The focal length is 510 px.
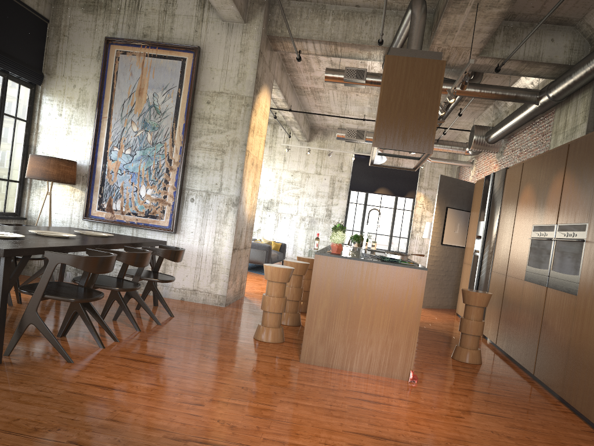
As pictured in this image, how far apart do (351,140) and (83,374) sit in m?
12.0

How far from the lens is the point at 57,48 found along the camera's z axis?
8851 mm

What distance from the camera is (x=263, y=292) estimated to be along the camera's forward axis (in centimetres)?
1085

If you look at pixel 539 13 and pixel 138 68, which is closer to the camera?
pixel 539 13

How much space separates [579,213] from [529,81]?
19.6ft

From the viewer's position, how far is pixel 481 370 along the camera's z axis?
262 inches

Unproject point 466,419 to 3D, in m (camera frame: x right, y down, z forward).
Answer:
(1.54, 1.63, 4.66)

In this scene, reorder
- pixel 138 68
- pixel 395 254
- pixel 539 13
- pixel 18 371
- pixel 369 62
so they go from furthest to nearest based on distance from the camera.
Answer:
pixel 369 62, pixel 138 68, pixel 539 13, pixel 395 254, pixel 18 371

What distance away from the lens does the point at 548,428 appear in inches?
186

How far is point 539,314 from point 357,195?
13196mm

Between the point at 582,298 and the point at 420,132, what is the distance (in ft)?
8.05

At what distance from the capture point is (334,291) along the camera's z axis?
5737 mm

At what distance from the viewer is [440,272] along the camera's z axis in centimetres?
1222

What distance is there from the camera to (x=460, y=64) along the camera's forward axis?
892 centimetres

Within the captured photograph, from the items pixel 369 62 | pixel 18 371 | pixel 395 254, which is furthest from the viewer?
pixel 369 62

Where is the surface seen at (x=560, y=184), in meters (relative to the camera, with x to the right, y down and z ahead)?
(3.32, -0.69, 6.47)

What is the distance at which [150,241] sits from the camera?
7453mm

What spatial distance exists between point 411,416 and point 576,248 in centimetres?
285

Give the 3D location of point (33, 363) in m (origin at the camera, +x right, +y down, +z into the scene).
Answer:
(-2.33, 1.10, 4.54)

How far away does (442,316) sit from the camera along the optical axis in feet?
36.4

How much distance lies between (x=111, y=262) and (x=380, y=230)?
15226mm

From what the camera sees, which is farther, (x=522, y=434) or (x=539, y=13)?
(x=539, y=13)
